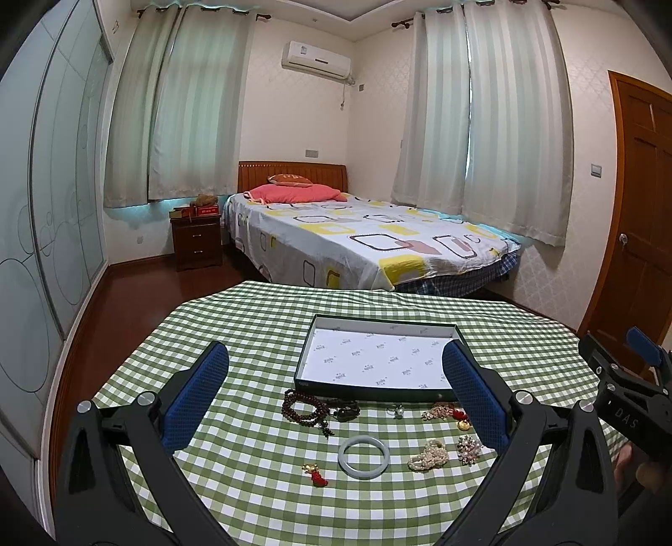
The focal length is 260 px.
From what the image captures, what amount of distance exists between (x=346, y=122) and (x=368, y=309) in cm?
296.9

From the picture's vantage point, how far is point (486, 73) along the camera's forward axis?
133.0 cm

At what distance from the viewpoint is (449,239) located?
131.2 centimetres

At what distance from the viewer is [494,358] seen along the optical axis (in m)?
0.47

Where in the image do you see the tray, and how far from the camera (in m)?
(380, 326), 0.559 m

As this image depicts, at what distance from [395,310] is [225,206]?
7.086ft

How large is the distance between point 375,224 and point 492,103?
143.1 centimetres

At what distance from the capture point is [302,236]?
46.41 inches

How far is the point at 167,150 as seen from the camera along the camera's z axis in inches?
69.15

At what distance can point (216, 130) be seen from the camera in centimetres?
198.6

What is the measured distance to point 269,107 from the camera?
2.29 meters

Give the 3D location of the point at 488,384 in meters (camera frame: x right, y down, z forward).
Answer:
(0.055, 0.041, 0.075)

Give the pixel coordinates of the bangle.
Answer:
[363,457]

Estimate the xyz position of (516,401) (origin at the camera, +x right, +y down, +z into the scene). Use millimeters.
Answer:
(59, 43, 62)

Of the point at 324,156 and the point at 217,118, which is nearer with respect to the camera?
the point at 217,118

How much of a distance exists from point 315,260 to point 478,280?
89.5cm

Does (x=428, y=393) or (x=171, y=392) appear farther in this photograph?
(x=428, y=393)

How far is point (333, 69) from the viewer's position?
92.97 inches

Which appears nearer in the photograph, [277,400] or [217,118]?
[277,400]
